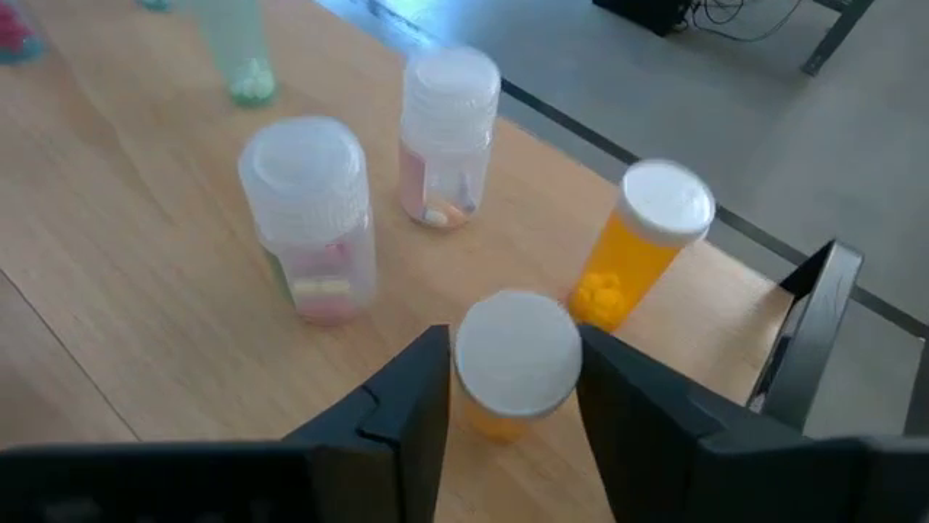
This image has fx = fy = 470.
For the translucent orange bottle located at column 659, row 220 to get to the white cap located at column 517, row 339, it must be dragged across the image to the left.
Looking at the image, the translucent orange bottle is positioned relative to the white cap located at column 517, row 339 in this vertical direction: up.
